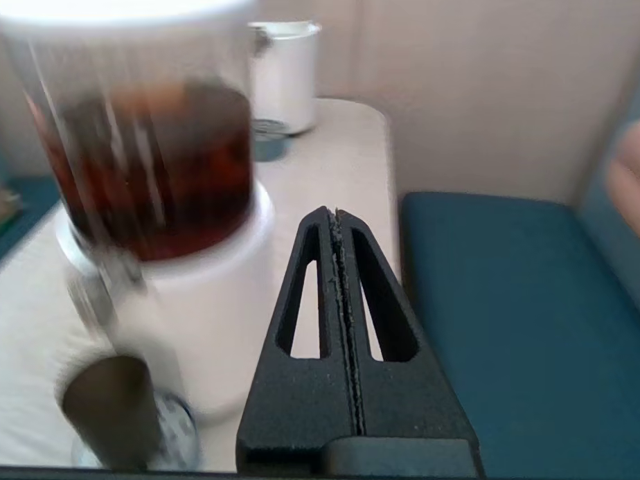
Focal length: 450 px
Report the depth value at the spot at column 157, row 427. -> ~42.0 centimetres
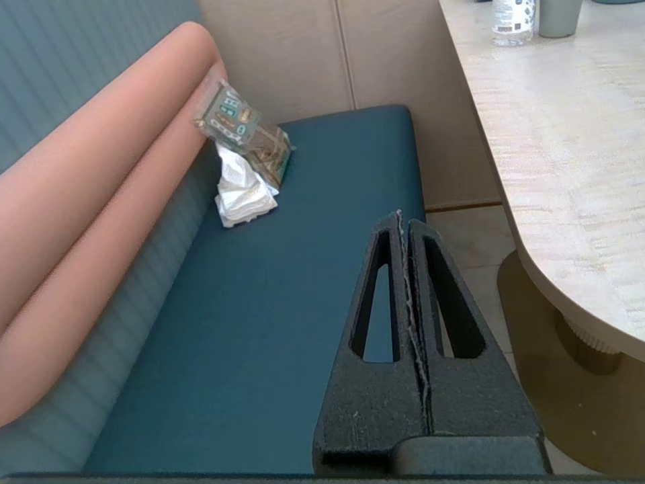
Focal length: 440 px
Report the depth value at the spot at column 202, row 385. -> ~76.5 centimetres
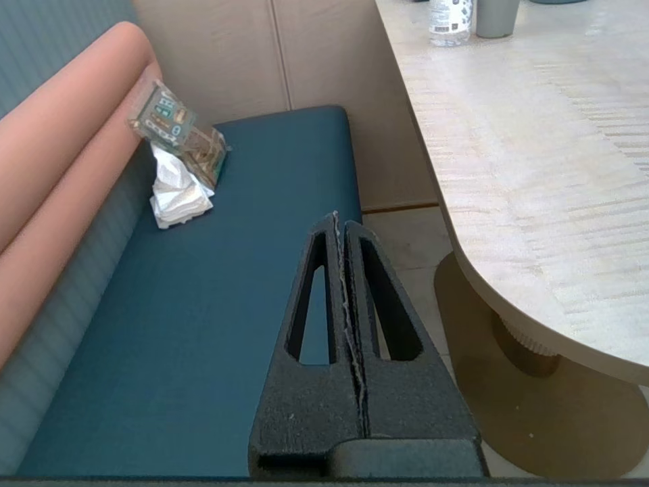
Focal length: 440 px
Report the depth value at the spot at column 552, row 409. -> ~107.0 centimetres
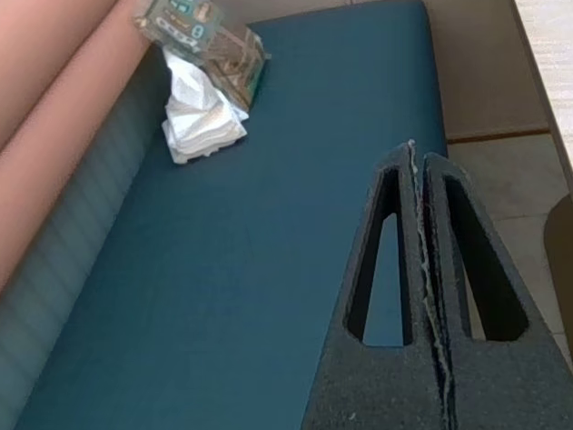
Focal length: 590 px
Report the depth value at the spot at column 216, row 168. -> ~108.9 centimetres
